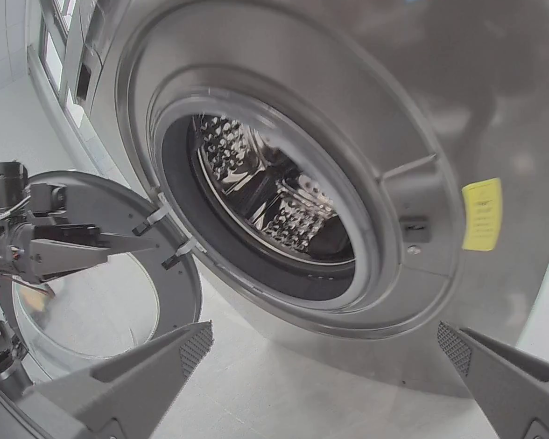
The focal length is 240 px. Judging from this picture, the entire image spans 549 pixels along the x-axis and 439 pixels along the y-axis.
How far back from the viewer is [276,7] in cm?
10.1

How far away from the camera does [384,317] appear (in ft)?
0.825

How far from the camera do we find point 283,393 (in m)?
0.544

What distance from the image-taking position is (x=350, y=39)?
9.3cm

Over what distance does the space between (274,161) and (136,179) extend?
1.074 ft

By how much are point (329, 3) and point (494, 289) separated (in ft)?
0.714

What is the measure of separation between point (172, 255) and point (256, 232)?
160mm

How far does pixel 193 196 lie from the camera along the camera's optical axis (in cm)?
39.5

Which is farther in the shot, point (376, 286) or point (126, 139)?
point (126, 139)

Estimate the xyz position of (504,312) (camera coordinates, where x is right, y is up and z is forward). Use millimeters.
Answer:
(189, -85, 141)

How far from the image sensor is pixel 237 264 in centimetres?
41.6

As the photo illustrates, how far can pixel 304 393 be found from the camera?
0.520 metres

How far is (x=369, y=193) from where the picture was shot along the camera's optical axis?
6.17 inches

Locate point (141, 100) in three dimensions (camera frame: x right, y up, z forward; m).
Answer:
(-0.157, 0.132, 0.246)

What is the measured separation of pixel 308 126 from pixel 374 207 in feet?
0.239

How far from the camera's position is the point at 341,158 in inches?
5.95

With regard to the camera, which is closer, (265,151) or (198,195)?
(198,195)

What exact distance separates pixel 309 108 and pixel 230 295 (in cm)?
47.6

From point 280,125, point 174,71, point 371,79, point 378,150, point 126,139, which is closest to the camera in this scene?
point 371,79

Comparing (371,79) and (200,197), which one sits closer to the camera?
(371,79)

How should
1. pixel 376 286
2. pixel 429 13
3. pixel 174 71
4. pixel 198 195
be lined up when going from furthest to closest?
pixel 198 195 → pixel 376 286 → pixel 174 71 → pixel 429 13

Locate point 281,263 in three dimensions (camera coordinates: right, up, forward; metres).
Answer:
(0.011, -0.078, 0.427)

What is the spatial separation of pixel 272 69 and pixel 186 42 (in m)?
0.083
